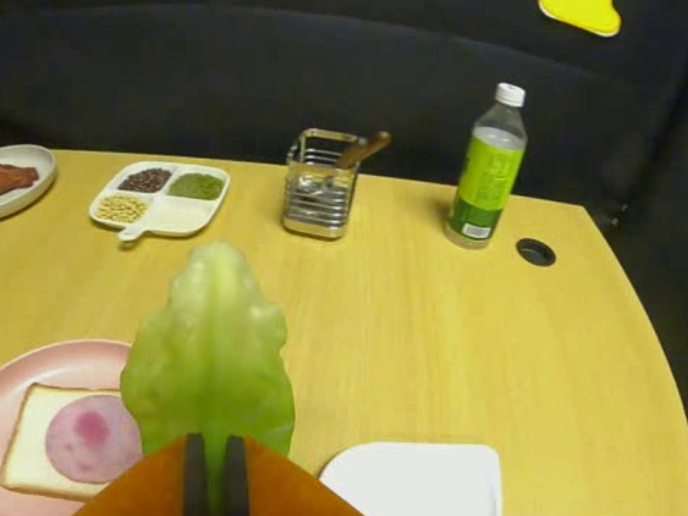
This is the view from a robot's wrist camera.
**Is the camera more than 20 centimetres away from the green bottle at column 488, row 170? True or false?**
true

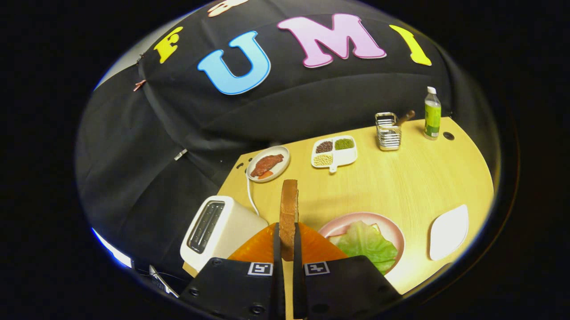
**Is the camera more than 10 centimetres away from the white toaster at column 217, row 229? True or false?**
true

